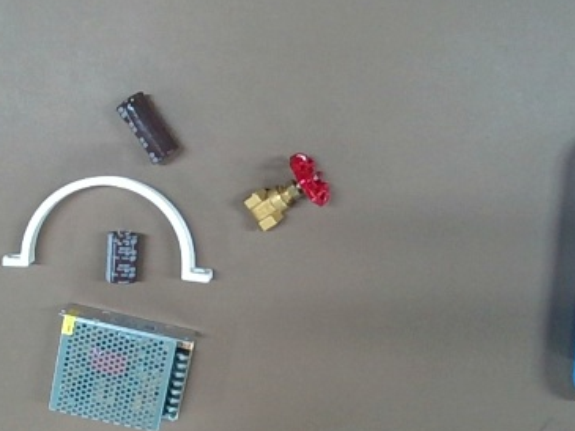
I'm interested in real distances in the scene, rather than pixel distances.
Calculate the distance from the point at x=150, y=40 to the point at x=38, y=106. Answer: About 0.122 metres, straight-line.
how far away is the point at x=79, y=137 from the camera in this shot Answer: About 0.562 metres.
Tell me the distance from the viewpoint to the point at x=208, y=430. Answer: I'd say 0.608 metres.
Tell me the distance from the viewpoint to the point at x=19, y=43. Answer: Depth: 0.547 metres.
